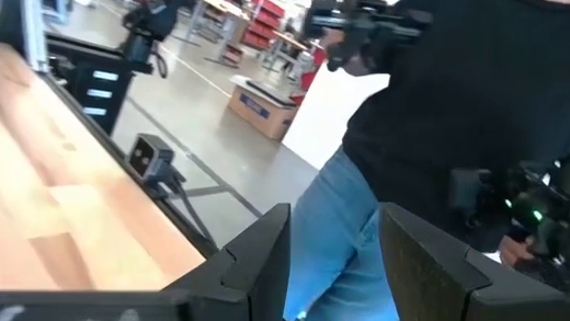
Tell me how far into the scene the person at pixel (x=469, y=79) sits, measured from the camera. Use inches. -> Around 20.3 inches.
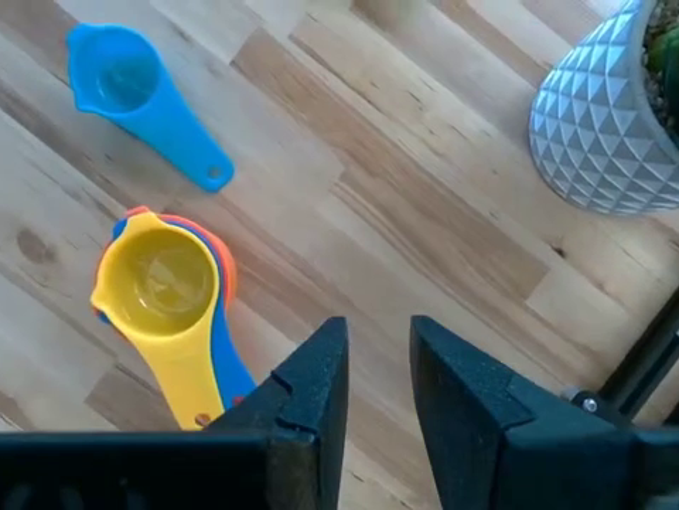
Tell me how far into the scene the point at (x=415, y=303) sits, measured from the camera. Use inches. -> Around 13.7 inches.
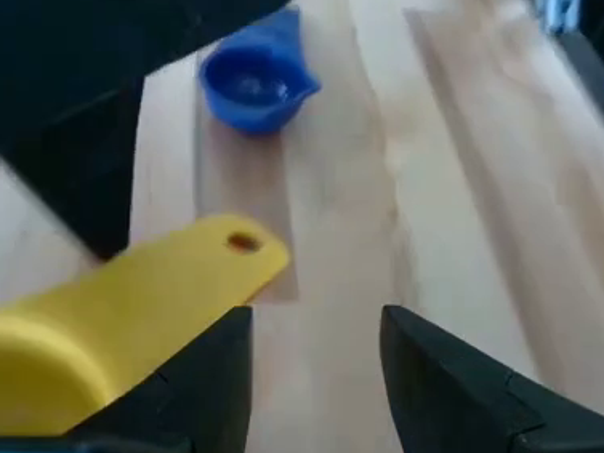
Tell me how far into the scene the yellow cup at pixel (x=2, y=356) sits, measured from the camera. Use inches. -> Around 4.6 inches.
